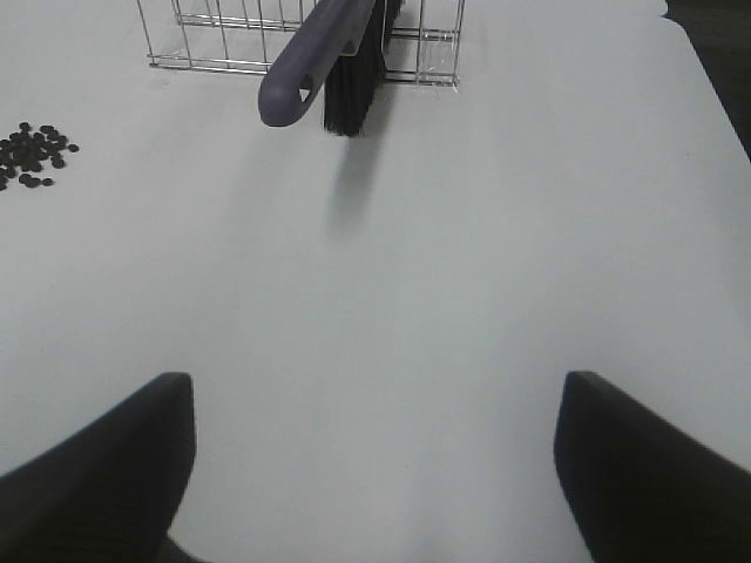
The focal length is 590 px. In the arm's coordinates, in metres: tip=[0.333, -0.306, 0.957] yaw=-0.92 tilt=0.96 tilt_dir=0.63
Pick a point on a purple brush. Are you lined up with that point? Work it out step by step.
Purple brush: at (335, 53)
Spot straight below the gripper: below the picture
Gap right in the picture ≈ -0.019 m
Gap up in the picture ≈ 0.301 m
Picture right, in the arm's axes = (cos(yaw), sin(yaw)) = (cos(-0.92), sin(-0.92)) = (0.606, -0.796)
Picture up, in the arm's axes = (-sin(yaw), cos(yaw)) = (0.796, 0.606)
Move = gap right × picture right + gap up × picture up = -0.019 × (0.606, -0.796) + 0.301 × (0.796, 0.606) = (0.228, 0.198) m
Goal = tip + move = (0.333, -0.306) + (0.228, 0.198) = (0.561, -0.108) m
Distance to move = √(0.228² + 0.198²) = 0.302 m
Lined up (within 0.02 m)? 0.302 ≥ 0.02, so no
